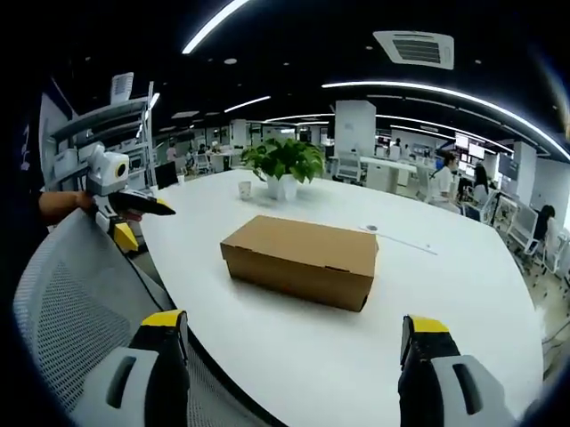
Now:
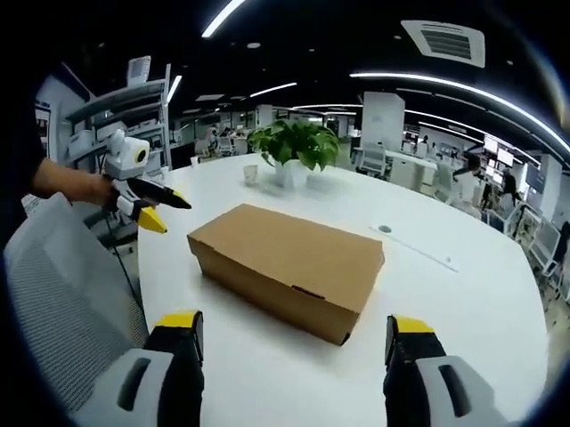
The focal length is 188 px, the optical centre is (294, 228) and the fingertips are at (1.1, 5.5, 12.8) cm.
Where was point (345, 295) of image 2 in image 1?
[361, 269]
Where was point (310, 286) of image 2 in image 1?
[335, 265]
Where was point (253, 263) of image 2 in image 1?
[288, 256]
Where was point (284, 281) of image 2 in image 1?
[316, 264]
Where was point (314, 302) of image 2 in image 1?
[340, 276]
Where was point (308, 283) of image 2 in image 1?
[333, 264]
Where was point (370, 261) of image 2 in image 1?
[370, 247]
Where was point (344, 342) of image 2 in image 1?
[362, 307]
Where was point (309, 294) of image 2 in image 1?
[337, 270]
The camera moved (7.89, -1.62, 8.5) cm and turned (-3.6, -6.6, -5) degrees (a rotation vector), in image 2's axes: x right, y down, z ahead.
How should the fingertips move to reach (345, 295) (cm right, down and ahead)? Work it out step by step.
Same point in image 1: (361, 269)
Lens distortion: small
With the camera's turn undone = (361, 269) rotated by (3.6, 6.6, 5) degrees = (382, 265)
Parallax in x = 382 - 345 = 37 px
Pixels from centre = 382 - 294 = 88 px
Depth = (focal length * move right - pixels from centre * move ahead) / parallax = (188 * 7.89 - 88 * 8.5) / 37 = (1483.32 - 748) / 37 = 735.32 / 37 = 19.9 cm
Right of the camera ~ 5.8 cm
Down from the camera ~ 7.6 cm
Offset = (right, down, depth) - fingertips = (5.8, 7.6, 19.9) - (1.1, 5.5, 12.8) = (4.7, 2.1, 7.1) cm
Between the fingers? no
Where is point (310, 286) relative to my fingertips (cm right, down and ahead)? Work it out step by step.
Same point in image 1: (335, 265)
Lens distortion: small
With the camera's turn undone = (335, 265) rotated by (3.6, 6.6, 5) degrees = (355, 258)
Parallax in x = 355 - 310 = 45 px
Pixels from centre = 355 - 294 = 61 px
Depth = (focal length * move right - pixels from centre * move ahead) / parallax = (188 * 7.89 - 61 * 8.5) / 45 = (1483.32 - 518.5) / 45 = 964.82 / 45 = 21.4 cm
Right of the camera ~ 1.9 cm
Down from the camera ~ 6.8 cm
Offset = (right, down, depth) - fingertips = (1.9, 6.8, 21.4) - (1.1, 5.5, 12.8) = (0.8, 1.3, 8.6) cm
Between the fingers? no
